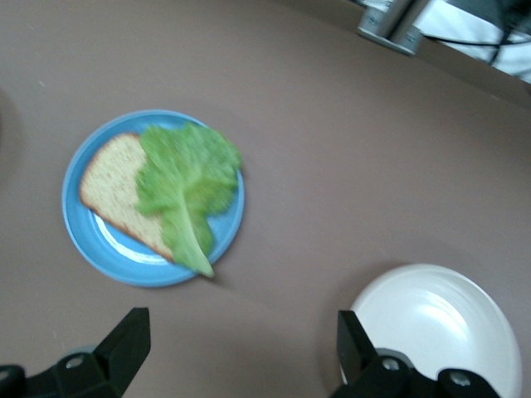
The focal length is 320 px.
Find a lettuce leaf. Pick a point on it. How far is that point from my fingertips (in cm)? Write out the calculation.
Where the fingertips would meet: at (246, 317), depth ≈ 16.4 cm
Lettuce leaf: at (187, 180), depth ≈ 34.1 cm
Ahead = object depth - fingertip depth = 34.1 - 16.4 = 17.7 cm
Right of the fingertips ≈ -7.5 cm
Down from the fingertips ≈ -8.1 cm
Straight-line distance = sqrt(ahead^2 + right^2 + down^2) = sqrt(17.7^2 + (-7.5)^2 + (-8.1)^2) = 20.9 cm
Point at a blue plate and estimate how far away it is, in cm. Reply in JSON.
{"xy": [126, 260], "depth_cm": 35.3}
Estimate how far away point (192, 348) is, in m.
0.358
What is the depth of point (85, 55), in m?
0.409
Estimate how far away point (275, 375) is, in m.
0.358
